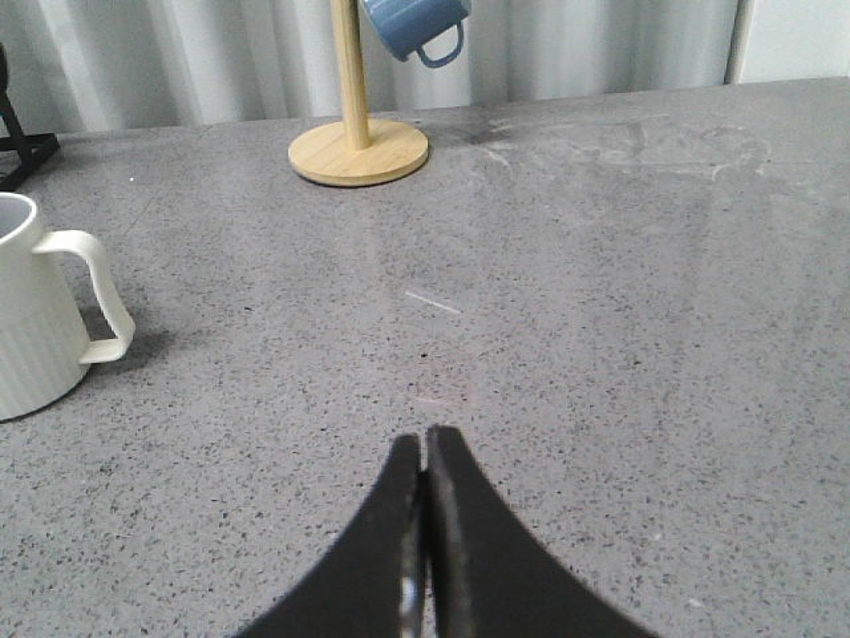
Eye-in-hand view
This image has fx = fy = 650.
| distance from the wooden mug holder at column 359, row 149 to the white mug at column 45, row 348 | 12.8 inches. |
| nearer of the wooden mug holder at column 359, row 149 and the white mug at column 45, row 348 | The white mug. |
